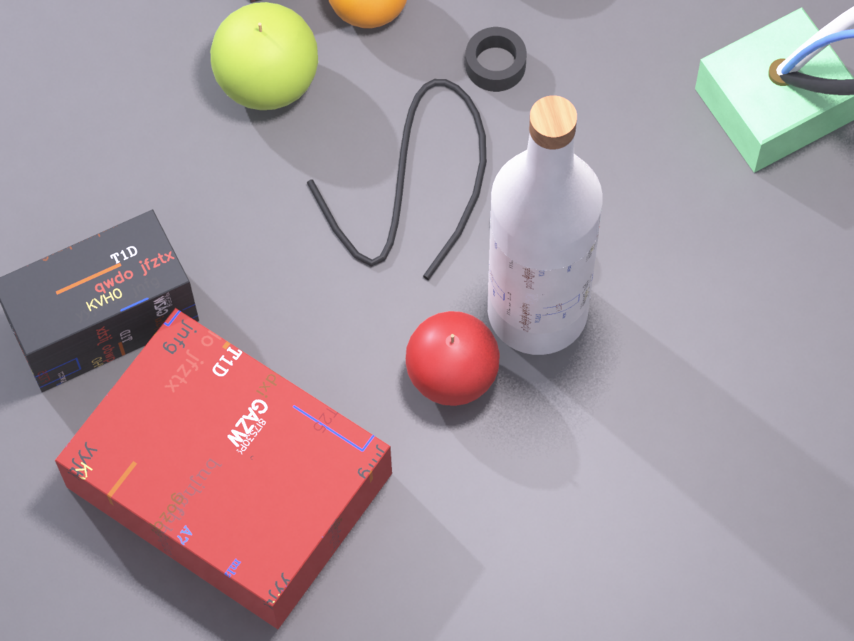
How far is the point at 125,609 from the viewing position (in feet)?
5.567

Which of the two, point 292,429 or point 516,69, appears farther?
point 516,69

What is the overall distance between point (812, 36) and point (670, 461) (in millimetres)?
333

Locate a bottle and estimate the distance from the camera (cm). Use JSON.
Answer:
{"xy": [544, 236], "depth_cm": 159.6}

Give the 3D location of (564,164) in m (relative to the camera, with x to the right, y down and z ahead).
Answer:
(0.090, -0.102, 1.546)

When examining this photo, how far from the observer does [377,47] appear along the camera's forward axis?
188.1 centimetres

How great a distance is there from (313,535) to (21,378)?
272 millimetres

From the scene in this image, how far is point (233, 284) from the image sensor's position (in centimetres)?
179.9

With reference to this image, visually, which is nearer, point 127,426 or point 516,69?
point 127,426

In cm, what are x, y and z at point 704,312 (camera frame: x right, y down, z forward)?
(20.9, -0.6, 178.6)

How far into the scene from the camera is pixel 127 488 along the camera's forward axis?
1.672 meters

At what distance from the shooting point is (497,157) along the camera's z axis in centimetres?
184.0

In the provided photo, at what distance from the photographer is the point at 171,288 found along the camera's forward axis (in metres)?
1.719

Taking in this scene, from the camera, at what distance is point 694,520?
5.642ft

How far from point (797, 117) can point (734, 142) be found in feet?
0.200

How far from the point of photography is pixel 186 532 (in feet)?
5.441

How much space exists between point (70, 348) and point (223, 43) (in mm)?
267
